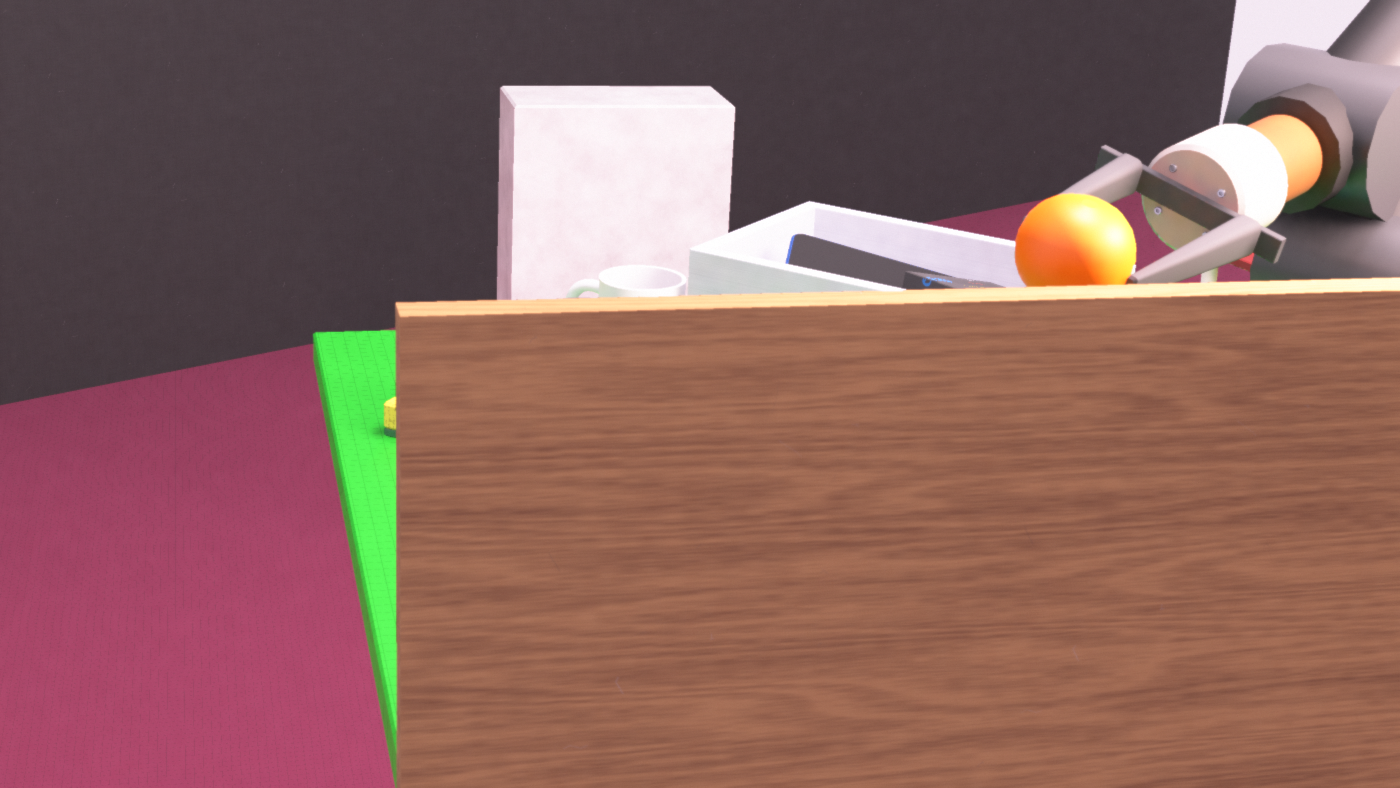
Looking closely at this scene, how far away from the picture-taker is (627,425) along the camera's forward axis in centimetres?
92.3

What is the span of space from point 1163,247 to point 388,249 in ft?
7.601

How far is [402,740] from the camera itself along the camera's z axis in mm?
951

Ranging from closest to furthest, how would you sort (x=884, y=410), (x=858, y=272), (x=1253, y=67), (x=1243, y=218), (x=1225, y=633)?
(x=884, y=410) < (x=1225, y=633) < (x=1243, y=218) < (x=1253, y=67) < (x=858, y=272)

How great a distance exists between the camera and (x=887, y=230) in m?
1.724

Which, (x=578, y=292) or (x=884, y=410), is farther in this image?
(x=578, y=292)

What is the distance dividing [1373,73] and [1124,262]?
0.308 m

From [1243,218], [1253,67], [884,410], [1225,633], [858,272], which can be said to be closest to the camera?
[884,410]

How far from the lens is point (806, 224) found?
1.748m

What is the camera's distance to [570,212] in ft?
10.996

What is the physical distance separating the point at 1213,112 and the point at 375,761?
4608 millimetres

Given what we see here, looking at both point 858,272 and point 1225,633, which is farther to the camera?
point 858,272

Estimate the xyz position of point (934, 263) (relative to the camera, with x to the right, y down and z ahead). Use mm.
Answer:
(199, -110, 1709)

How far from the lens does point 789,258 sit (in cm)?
162.9

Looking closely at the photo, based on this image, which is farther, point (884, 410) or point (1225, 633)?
point (1225, 633)

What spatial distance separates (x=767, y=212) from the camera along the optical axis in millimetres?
5441

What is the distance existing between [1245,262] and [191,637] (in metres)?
2.058

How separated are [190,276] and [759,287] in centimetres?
298.6

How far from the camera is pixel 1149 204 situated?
4.011 feet

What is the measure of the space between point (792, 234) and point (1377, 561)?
76.5 cm

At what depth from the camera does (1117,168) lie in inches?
47.13

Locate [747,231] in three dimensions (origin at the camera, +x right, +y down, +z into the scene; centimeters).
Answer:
(3.9, -13.4, 166.9)

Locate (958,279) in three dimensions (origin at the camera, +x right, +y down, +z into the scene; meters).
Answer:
(0.207, -0.092, 1.618)
